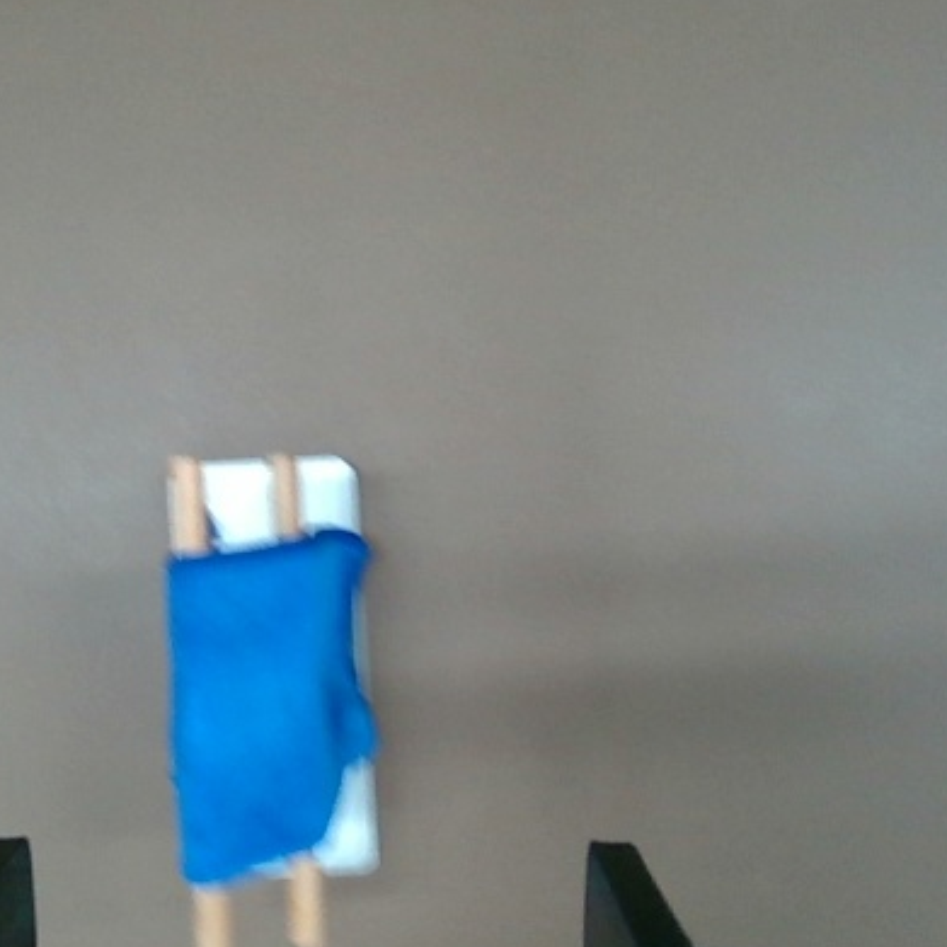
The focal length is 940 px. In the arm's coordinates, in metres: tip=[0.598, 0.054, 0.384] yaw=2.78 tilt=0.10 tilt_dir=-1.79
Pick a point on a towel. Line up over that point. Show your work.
Towel: pixel (265, 715)
Going straight down, the gripper lands at: (362, 653)
Gap right in the picture ~ -0.042 m
Gap up in the picture ~ -0.015 m
Picture right, in the arm's axes = (cos(yaw), sin(yaw)) = (cos(2.78), sin(2.78)) = (-0.935, 0.354)
Picture up, in the arm's axes = (-sin(yaw), cos(yaw)) = (-0.354, -0.935)
Move = gap right * picture right + gap up * picture up = -0.042 * (-0.935, 0.354) + (-0.015) * (-0.354, -0.935) = (0.045, -0.001) m
New position = tip + move = (0.598, 0.054) + (0.045, -0.001) = (0.643, 0.053) m
Distance to move = sqrt(0.045**2 + (-0.001)**2) = 0.045 m
Lined up before moving (within 0.02 m)? 0.045 >= 0.02, so no
